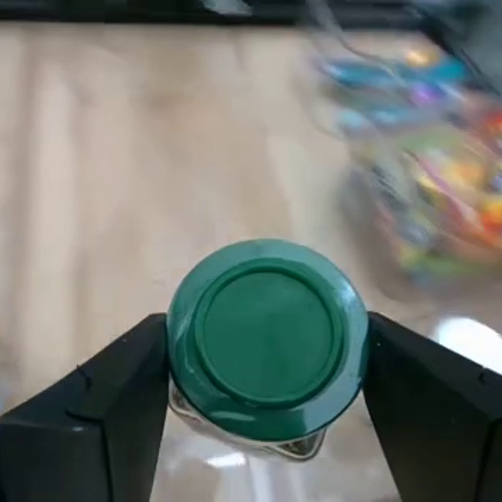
- How wide does the green lid measure? Reply in plain English.
- It measures about 4.3 cm.
- how far away is the green lid from the camera in this shot
Reply in plain English.
- Around 9.4 cm.
